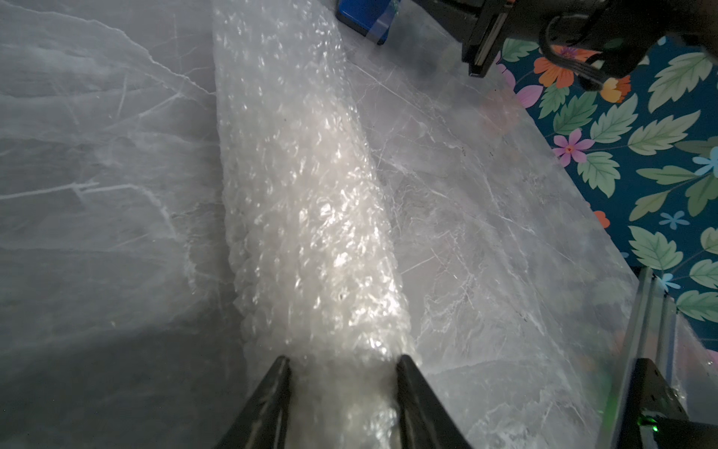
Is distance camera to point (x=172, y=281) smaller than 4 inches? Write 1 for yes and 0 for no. 0
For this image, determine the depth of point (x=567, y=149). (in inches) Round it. 18 inches
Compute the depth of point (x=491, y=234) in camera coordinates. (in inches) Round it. 10 inches
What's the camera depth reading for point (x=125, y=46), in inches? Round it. 6 inches
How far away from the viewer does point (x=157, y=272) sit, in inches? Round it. 5 inches
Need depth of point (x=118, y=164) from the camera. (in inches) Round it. 5 inches
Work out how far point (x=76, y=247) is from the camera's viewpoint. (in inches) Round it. 4 inches
